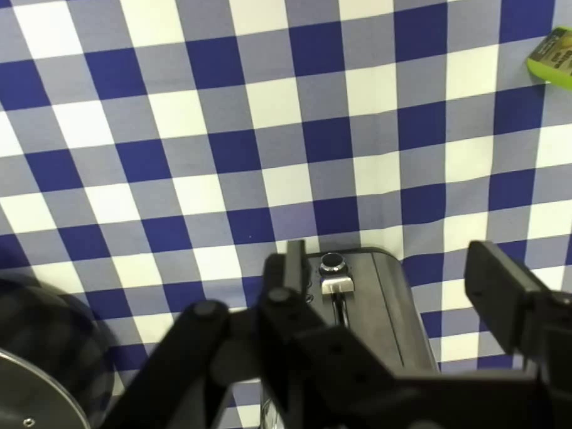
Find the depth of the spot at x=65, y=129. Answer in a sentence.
The z-distance from the camera to the spot at x=65, y=129 is 16.9 inches.
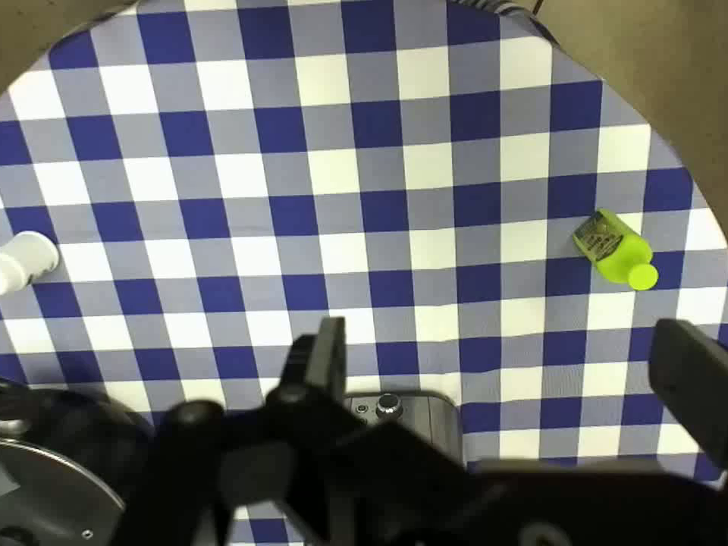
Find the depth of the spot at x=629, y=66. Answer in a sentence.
The z-distance from the camera to the spot at x=629, y=66 is 49.8 inches.
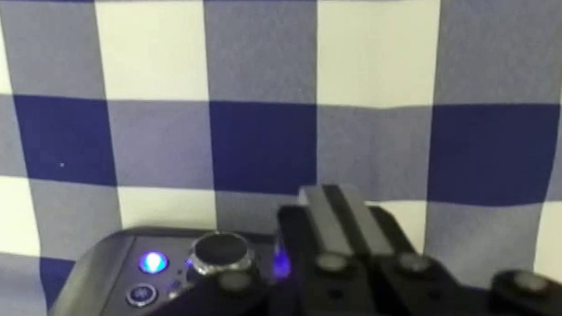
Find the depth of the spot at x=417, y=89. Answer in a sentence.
The z-distance from the camera to the spot at x=417, y=89 is 10.5 inches.
